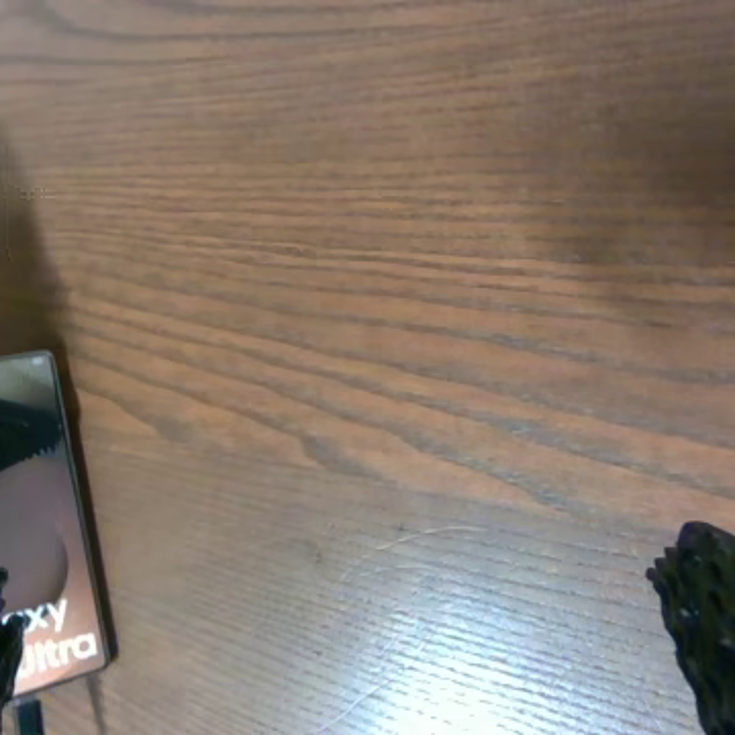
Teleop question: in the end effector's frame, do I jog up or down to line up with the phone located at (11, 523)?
down
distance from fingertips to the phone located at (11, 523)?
about 27.2 cm
